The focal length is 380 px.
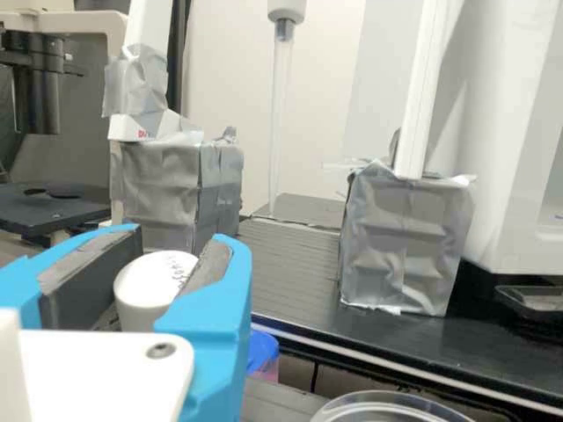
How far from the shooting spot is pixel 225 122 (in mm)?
1244

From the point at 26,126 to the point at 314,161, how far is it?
843 mm

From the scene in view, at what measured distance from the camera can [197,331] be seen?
7.4cm

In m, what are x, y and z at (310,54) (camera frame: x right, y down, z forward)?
(0.073, -0.459, 1.133)

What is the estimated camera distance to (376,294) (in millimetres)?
323

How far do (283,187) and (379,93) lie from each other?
75.0 centimetres

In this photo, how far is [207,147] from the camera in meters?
0.374

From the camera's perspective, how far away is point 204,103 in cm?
125.6

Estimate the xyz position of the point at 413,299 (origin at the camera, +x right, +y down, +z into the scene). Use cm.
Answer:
(10.7, 7.4, 32.0)

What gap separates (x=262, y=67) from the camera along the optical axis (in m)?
1.168

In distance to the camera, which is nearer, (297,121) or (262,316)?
(262,316)

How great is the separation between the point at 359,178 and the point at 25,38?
370 millimetres

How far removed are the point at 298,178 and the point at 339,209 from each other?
1.651 ft

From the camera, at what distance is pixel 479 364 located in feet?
0.846

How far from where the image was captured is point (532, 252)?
1.044 feet

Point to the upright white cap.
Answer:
(148, 283)

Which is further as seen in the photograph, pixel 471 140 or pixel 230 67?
pixel 230 67
